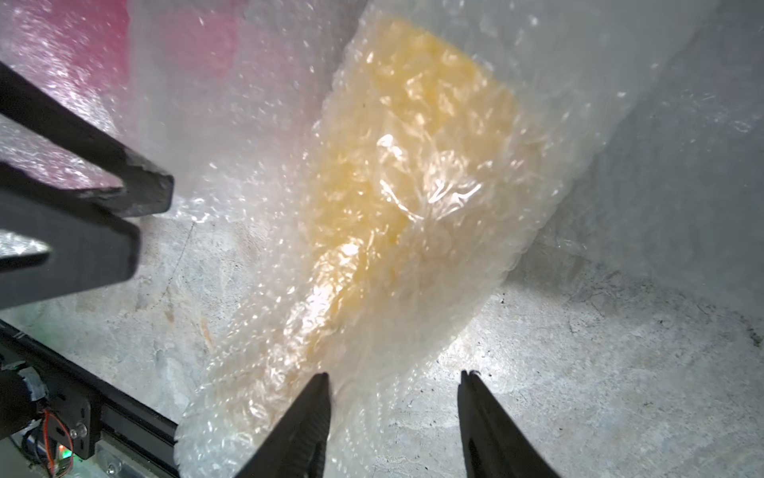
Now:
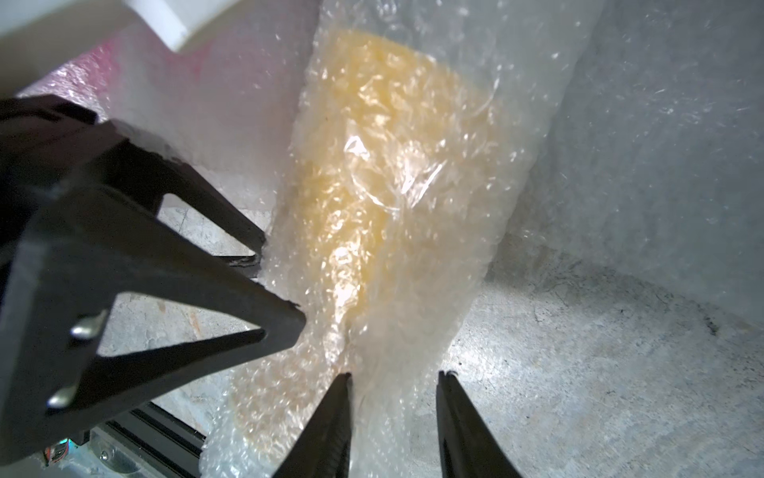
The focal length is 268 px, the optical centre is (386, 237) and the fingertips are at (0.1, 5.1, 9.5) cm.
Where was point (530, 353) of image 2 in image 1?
[564, 365]
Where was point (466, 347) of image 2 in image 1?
[496, 358]
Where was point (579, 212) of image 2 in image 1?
[619, 222]
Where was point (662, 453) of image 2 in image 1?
[701, 465]
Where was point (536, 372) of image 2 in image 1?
[570, 383]
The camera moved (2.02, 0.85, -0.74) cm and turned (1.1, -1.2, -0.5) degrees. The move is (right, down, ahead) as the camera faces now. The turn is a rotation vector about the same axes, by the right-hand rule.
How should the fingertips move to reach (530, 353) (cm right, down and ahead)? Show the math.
In image 1: (564, 365)
Lens distortion: small
Corrected for the turn = (564, 365) rotated by (-1.1, 1.2, 0.5) degrees = (573, 375)
Parallax in x = 573 - 530 = 43 px
Pixels from centre = 573 - 386 = 187 px
Depth = (focal length * move right - pixels from centre * move ahead) / parallax = (268 * 2.02 - 187 * (-0.74)) / 43 = (541.36 - (-138.38)) / 43 = 679.74 / 43 = 15.8 cm
Right of the camera ~ 8.5 cm
Down from the camera ~ 6.4 cm
Offset = (right, down, depth) - fingertips = (8.5, 6.4, 15.8) - (0.1, 5.1, 9.5) = (8.4, 1.3, 6.3) cm
Between the fingers? no
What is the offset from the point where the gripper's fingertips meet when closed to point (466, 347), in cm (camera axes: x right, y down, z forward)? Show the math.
In image 1: (496, 358)
Lens distortion: small
Corrected for the turn = (496, 358) rotated by (-1.1, 1.2, 0.5) degrees = (503, 366)
Parallax in x = 503 - 466 = 37 px
Pixels from centre = 503 - 386 = 117 px
Depth = (focal length * move right - pixels from centre * move ahead) / parallax = (268 * 2.02 - 117 * (-0.74)) / 37 = (541.36 - (-86.58)) / 37 = 627.94 / 37 = 17.0 cm
Right of the camera ~ 5.1 cm
Down from the camera ~ 6.5 cm
Offset = (right, down, depth) - fingertips = (5.1, 6.5, 17.0) - (0.1, 5.1, 9.5) = (5.0, 1.4, 7.5) cm
Between the fingers? no
